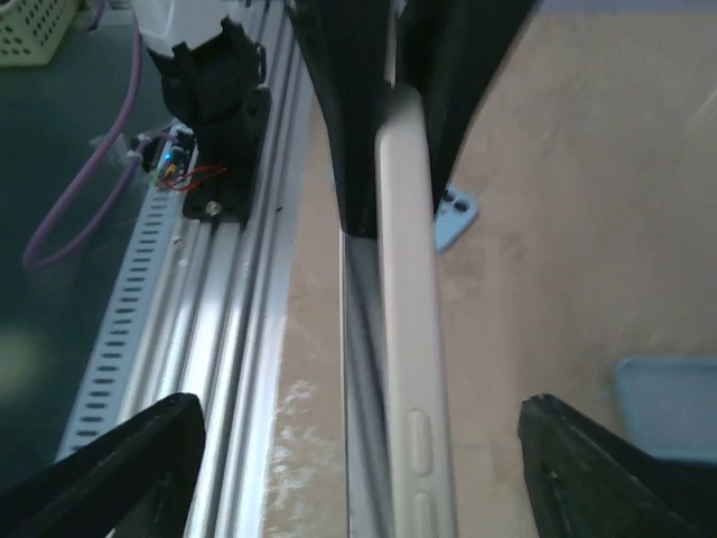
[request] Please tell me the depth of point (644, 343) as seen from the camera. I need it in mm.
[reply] approximately 371 mm
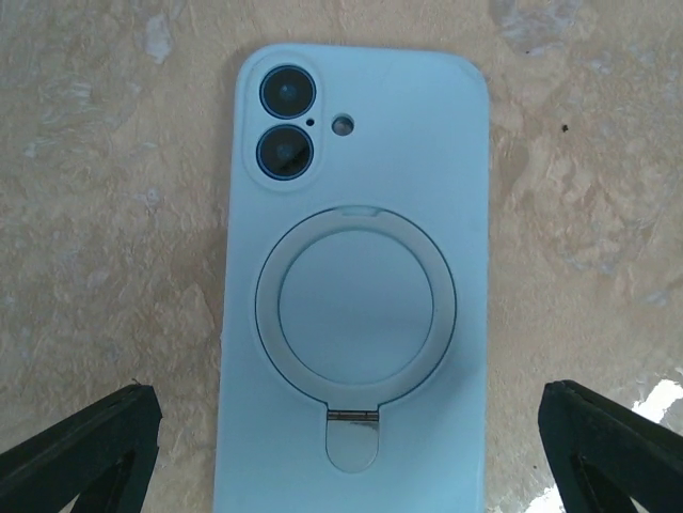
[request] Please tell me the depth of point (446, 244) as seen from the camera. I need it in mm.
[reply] approximately 120 mm
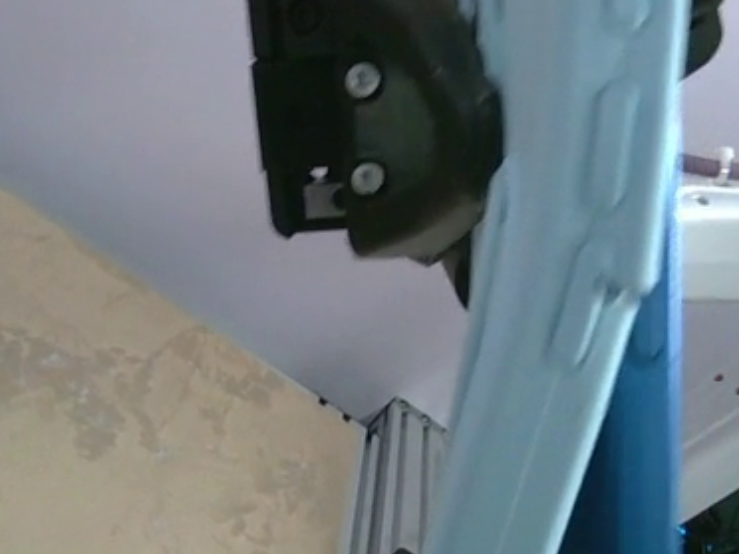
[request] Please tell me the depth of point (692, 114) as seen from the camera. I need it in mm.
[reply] approximately 684 mm
